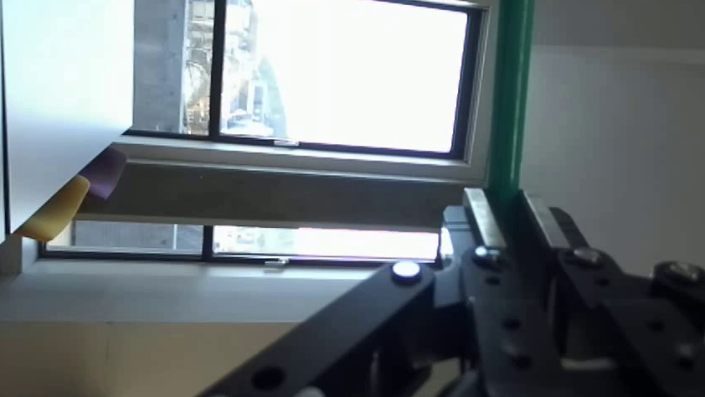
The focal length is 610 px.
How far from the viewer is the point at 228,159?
15.573 ft

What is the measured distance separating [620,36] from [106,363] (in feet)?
13.015

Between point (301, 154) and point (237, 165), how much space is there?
487 millimetres

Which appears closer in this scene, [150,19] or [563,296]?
[563,296]

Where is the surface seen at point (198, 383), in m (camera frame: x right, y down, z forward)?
(-1.102, 1.325, 4.617)

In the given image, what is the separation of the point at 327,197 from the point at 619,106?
9.553ft

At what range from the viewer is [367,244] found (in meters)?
5.511

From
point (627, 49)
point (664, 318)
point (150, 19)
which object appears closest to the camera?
point (664, 318)

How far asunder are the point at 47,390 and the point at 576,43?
416.5 cm

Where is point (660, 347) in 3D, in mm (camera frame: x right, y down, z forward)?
(48, 23, 95)

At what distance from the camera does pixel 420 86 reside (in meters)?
4.715

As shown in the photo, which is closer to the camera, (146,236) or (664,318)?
(664,318)

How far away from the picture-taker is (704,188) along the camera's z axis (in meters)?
1.731

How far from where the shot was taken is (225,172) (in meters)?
4.753

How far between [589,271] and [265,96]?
15.302ft

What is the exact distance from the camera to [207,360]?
4575 mm

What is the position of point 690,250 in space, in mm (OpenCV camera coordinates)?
(1026, 160, 1801)

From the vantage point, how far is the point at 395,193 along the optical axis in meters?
4.911

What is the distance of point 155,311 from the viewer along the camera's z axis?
4574mm

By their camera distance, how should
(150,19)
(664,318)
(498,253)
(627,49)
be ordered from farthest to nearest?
(150,19)
(627,49)
(498,253)
(664,318)

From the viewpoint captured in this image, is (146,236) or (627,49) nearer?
(627,49)

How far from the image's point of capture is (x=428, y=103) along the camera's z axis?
477.2cm

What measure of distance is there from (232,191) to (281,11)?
55.45 inches
